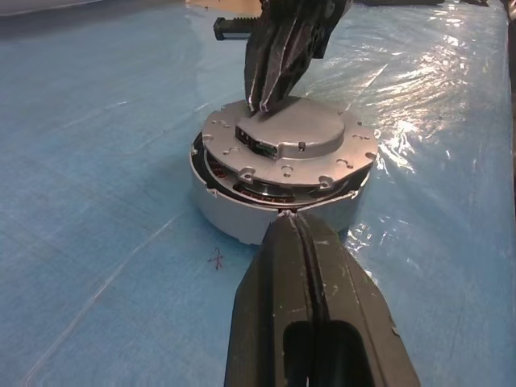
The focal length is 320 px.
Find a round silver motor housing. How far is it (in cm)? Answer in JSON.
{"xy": [301, 157], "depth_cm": 14.8}
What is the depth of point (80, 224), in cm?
17.3
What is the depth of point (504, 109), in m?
0.300
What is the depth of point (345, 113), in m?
0.181
